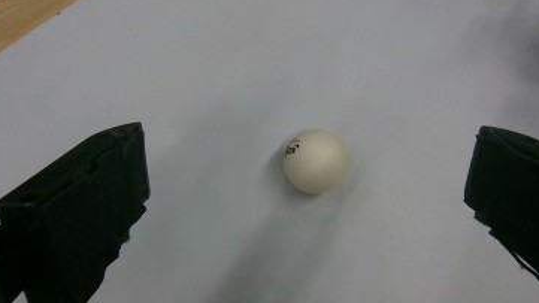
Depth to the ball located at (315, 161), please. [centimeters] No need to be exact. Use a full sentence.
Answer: From where the picture was taken, the ball located at (315, 161) is about 19cm away.
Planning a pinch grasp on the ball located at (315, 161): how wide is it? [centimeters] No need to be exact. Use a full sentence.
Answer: Edge to edge, the ball located at (315, 161) spans 4cm.
